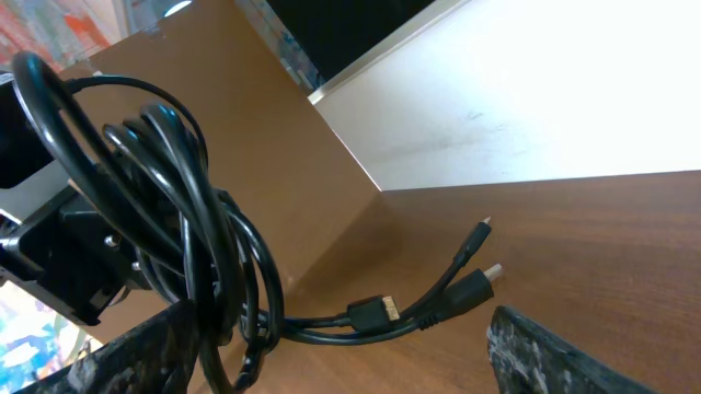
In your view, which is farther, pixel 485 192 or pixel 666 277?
pixel 485 192

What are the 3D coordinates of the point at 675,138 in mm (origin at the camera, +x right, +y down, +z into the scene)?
(448, -78, 483)

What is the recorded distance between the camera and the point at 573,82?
0.527 metres

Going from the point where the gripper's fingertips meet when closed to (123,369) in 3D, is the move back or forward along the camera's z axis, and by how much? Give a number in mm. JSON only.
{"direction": "back", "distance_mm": 32}

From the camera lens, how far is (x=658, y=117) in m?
0.480

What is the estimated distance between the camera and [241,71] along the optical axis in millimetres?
1002

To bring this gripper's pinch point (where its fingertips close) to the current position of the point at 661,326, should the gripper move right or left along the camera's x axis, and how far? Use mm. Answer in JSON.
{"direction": "right", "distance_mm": 330}

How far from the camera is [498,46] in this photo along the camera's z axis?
57.0 cm

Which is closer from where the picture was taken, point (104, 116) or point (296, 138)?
point (104, 116)

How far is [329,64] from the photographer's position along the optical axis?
1.063m

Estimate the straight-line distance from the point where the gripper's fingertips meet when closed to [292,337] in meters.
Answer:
0.112

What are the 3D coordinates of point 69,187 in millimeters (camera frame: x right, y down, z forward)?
(-156, -4, 197)

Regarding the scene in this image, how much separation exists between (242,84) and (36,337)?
221.5 cm

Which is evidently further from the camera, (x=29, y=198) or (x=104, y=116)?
(x=104, y=116)

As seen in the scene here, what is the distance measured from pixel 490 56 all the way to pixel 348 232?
663 millimetres

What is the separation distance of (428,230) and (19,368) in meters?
2.595

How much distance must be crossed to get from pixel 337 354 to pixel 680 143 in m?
0.635

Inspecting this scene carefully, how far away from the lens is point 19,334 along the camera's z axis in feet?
6.741

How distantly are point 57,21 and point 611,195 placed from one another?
2.928 meters

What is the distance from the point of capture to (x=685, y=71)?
42.9 centimetres

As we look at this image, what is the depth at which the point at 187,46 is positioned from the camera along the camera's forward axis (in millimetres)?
932

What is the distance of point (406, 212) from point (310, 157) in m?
0.348

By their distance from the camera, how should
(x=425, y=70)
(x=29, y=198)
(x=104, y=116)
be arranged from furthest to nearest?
(x=104, y=116)
(x=425, y=70)
(x=29, y=198)

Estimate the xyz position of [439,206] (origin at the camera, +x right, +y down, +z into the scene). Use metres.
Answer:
(0.225, 0.027, 0.872)

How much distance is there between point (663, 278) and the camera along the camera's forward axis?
16.08 inches

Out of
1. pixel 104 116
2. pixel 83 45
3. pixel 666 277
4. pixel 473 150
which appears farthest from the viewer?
pixel 83 45

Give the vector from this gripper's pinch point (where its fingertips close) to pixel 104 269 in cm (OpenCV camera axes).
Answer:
(-13.8, 0.8, 10.6)
